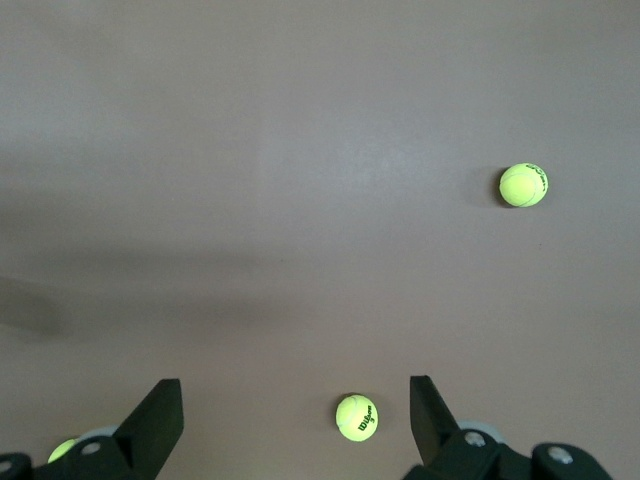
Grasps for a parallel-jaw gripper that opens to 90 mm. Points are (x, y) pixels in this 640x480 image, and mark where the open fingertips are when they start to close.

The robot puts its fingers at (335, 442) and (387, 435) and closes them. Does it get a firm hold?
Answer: No

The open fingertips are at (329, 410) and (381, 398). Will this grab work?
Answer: No

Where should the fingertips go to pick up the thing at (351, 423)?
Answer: [[330, 420], [382, 409]]

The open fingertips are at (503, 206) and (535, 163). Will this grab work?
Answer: Yes

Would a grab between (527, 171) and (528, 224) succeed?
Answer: No

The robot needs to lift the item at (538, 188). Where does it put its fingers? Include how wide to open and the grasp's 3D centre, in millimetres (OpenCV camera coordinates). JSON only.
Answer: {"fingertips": [[520, 212], [521, 158]], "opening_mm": 84, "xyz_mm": [309, -87, 598]}

